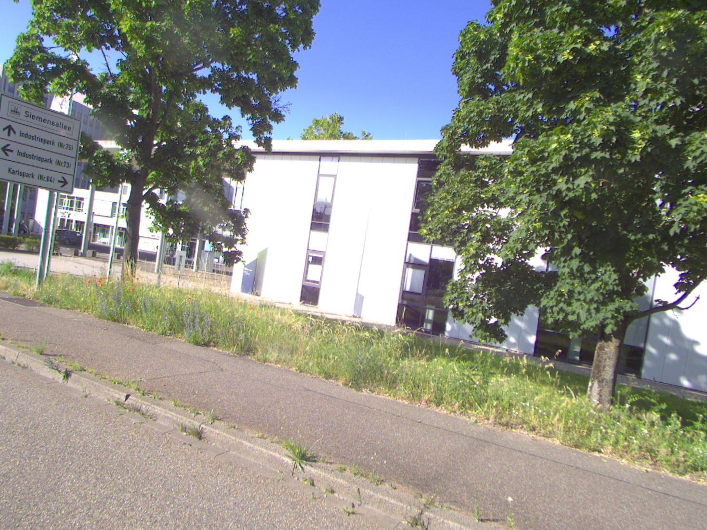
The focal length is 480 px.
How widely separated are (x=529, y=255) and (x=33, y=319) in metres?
9.38

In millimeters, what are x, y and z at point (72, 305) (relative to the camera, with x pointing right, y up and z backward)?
(-5867, -816, -9431)

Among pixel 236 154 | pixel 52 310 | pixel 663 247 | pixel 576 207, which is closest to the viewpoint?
pixel 576 207

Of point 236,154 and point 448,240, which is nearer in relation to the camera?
point 448,240

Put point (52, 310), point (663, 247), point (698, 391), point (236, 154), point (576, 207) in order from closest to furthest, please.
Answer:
point (576, 207), point (663, 247), point (52, 310), point (236, 154), point (698, 391)

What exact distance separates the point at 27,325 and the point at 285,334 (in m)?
4.07

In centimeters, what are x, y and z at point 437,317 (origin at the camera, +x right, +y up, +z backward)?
(368, -228, -2149)

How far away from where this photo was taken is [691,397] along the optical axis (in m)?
15.7

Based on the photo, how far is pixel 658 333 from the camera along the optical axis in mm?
17949

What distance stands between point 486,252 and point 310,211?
16907 millimetres

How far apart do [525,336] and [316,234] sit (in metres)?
10.9

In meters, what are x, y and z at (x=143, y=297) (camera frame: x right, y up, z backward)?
(-4.42, -0.66, -9.68)

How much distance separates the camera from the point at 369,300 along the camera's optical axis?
23040 millimetres

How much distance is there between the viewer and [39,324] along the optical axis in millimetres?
7264

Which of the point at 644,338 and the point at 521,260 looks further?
the point at 644,338

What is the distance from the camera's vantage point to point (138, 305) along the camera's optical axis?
9.08 metres

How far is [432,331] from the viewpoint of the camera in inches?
862

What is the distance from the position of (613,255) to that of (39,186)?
11.6 metres

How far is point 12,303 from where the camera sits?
9.61 meters

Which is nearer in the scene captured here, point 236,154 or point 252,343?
point 252,343

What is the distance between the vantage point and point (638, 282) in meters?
8.33

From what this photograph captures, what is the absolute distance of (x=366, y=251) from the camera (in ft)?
76.4

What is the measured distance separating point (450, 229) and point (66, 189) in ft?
29.9
